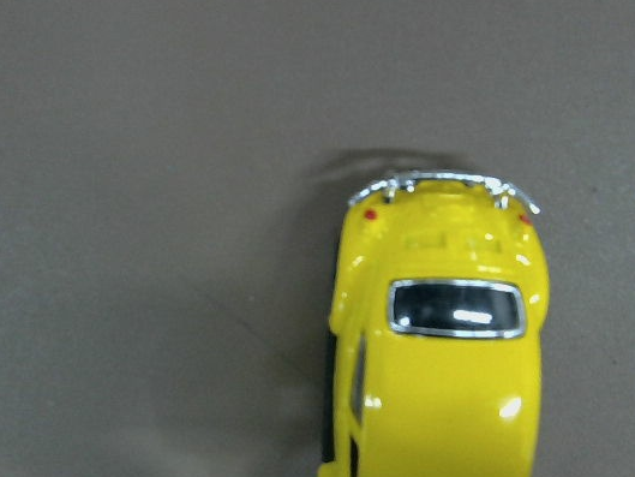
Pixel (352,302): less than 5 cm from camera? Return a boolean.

false

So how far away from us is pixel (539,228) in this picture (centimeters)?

13.3 cm

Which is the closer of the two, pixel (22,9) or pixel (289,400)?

pixel (22,9)

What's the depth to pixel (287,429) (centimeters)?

14.9 cm

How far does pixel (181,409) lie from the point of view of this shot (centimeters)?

14.8 cm

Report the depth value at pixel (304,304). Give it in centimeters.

13.9 cm

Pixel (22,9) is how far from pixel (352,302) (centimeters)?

9.6 cm

